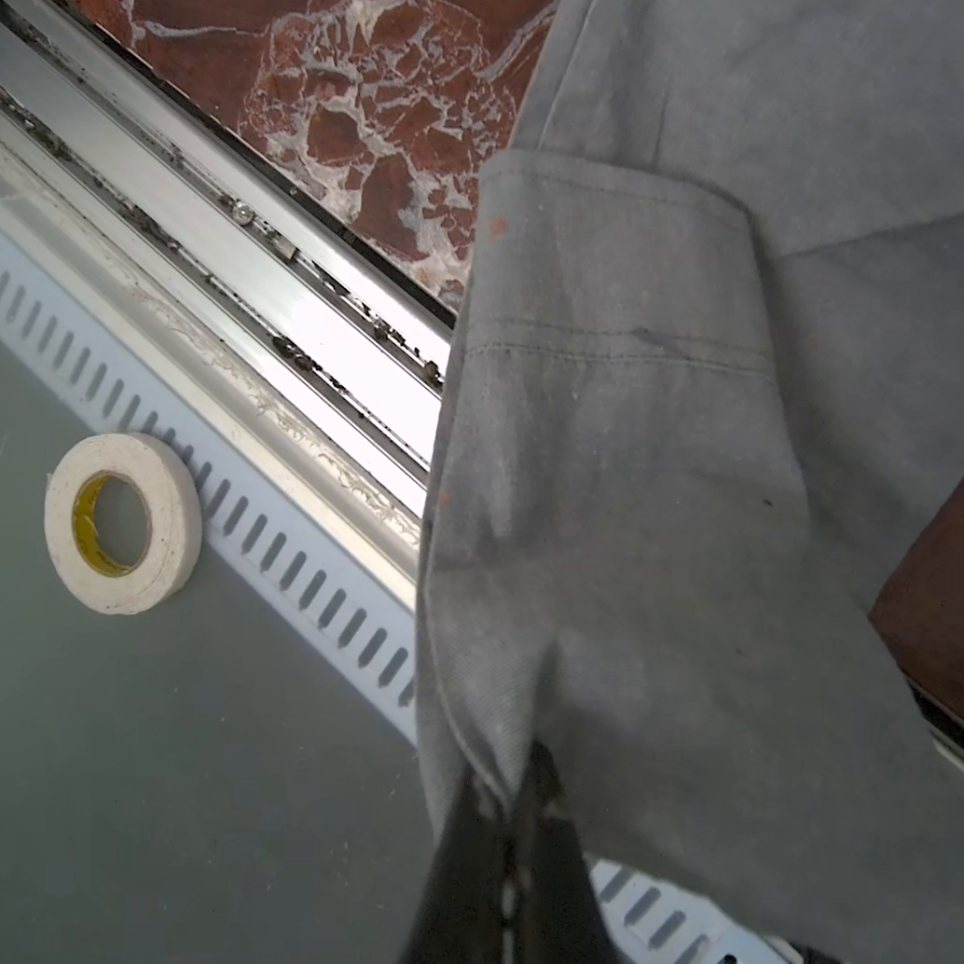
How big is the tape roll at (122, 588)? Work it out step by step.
True span ≈ 7.2 cm
Edge pixels: (123, 433), (123, 613)
Apparent span = 613 - 433 = 180 px
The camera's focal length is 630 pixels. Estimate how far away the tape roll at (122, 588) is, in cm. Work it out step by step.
Depth = focal length * true span / apparent span = 630 * 7.2 / 180 = 25.2 cm
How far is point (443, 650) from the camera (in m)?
0.106
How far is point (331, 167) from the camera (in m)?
0.250
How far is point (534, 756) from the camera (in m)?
0.088
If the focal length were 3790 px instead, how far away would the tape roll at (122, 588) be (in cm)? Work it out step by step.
Depth = focal length * true span / apparent span = 3790 * 7.2 / 180 = 151.6 cm
